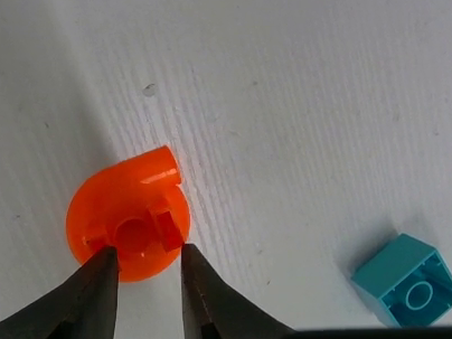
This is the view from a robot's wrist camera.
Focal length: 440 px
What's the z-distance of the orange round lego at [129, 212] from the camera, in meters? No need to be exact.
0.16 m
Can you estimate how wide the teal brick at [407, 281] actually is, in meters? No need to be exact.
0.03 m
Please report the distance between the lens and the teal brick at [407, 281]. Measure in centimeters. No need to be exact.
18 cm
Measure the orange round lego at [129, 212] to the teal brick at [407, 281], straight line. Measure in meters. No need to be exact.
0.12 m
